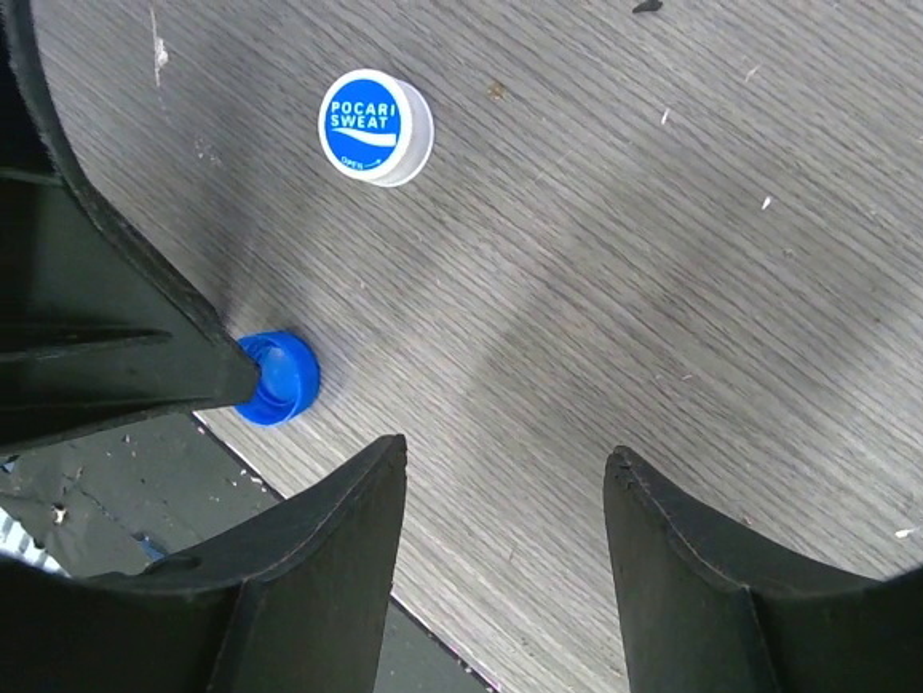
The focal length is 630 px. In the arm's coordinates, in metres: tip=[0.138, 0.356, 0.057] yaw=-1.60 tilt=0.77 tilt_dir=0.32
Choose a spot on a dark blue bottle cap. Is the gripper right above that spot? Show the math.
Dark blue bottle cap: at (289, 368)
Going straight down, the gripper lands at: (548, 422)
Offset right in the image ≈ -0.086 m
Offset up in the image ≈ 0.012 m
Image right, in the arm's axes = (cos(yaw), sin(yaw)) = (cos(-1.60), sin(-1.60)) = (-0.029, -1.000)
Image up, in the arm's axes = (-sin(yaw), cos(yaw)) = (1.000, -0.029)
Move = offset right × image right + offset up × image up = -0.086 × (-0.029, -1.000) + 0.012 × (1.000, -0.029) = (0.014, 0.086) m
New position = tip + move = (0.138, 0.356) + (0.014, 0.086) = (0.152, 0.442) m
Length of the move = √(0.014² + 0.086²) = 0.087 m
Lined up (within 0.02 m)? 0.087 ≥ 0.02, so no
